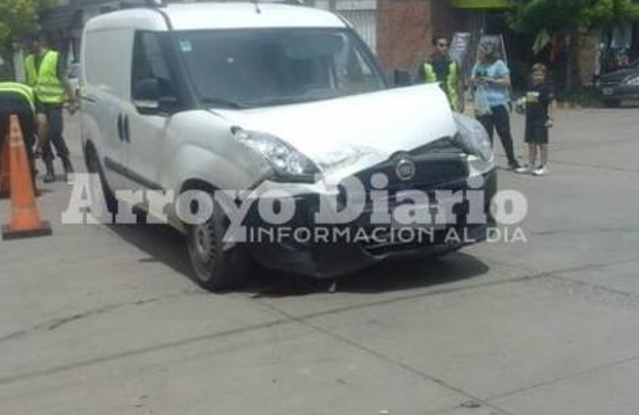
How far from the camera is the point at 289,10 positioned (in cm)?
843

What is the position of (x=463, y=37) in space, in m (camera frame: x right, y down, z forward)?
(4.01, -4.75, 27.38)

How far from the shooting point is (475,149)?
7.17 meters

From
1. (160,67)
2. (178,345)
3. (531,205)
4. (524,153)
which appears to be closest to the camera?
(178,345)

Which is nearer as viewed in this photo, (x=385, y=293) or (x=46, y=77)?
(x=385, y=293)

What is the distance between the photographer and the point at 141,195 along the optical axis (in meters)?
8.35

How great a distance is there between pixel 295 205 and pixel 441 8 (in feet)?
76.8

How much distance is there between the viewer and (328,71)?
7.96 metres

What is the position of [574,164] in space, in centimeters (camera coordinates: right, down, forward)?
(360, -60, 1392)

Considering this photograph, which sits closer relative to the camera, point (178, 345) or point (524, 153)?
point (178, 345)

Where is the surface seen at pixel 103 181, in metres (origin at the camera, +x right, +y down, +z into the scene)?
(-2.19, -0.27, 9.86)

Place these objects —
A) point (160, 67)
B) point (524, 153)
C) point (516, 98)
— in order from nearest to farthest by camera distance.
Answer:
point (160, 67)
point (524, 153)
point (516, 98)

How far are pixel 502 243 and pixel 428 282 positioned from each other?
155 centimetres

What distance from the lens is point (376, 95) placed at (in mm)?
7271

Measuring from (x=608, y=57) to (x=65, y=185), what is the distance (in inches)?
911

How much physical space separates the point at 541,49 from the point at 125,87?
21.9 meters

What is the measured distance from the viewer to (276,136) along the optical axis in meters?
6.58

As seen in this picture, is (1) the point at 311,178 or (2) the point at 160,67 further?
(2) the point at 160,67

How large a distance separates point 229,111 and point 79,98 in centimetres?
402

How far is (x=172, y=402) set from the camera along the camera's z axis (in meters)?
5.05

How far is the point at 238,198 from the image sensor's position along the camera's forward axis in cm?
666

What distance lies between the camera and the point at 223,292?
7.13 m

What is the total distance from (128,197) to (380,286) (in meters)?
2.86
